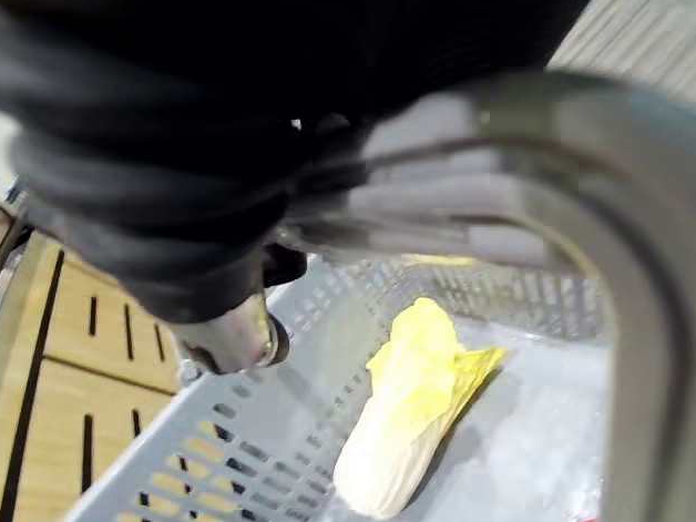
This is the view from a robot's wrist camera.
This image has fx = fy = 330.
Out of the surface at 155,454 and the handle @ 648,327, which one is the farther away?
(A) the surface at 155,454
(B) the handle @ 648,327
(A) the surface at 155,454
